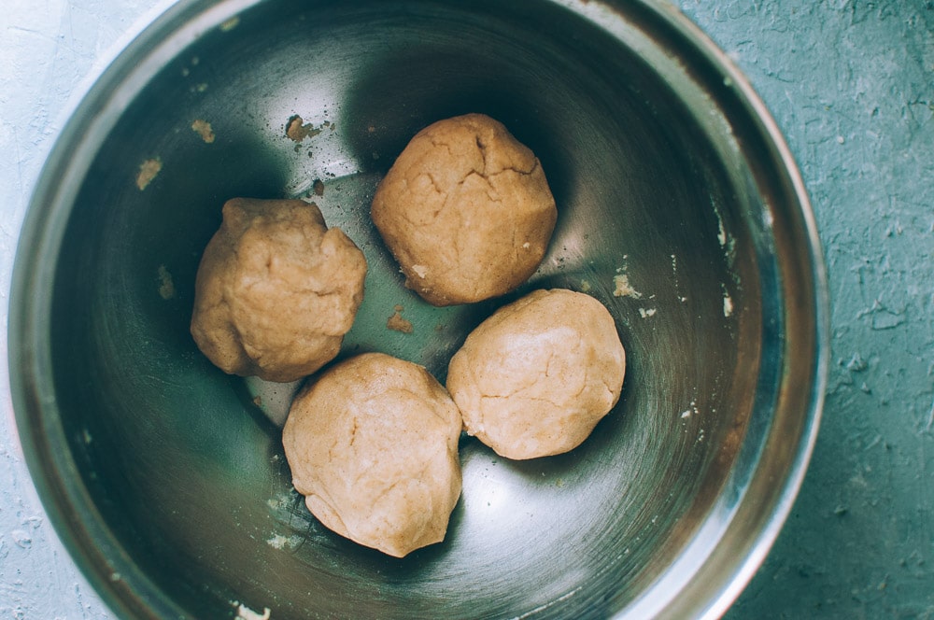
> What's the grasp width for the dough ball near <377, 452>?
~6.1 centimeters
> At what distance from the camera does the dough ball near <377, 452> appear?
~24.9 centimeters
